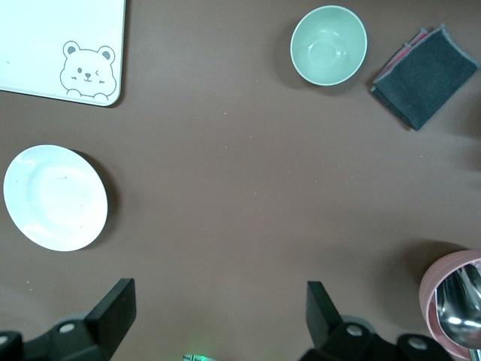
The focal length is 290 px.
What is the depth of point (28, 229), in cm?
61.2
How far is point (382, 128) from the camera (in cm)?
52.5
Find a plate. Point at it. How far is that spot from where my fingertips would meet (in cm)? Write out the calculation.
Where the fingertips would meet: at (223, 287), depth ≈ 16.4 cm
Plate: at (54, 191), depth ≈ 60.8 cm
Ahead = object depth - fingertip depth = 60.8 - 16.4 = 44.4 cm
Right of the fingertips ≈ -38.5 cm
Down from the fingertips ≈ -3.9 cm
Distance = √(ahead² + right² + down²) = √(44.4² + (-38.5)² + (-3.9)²) = 58.9 cm
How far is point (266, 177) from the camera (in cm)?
56.6
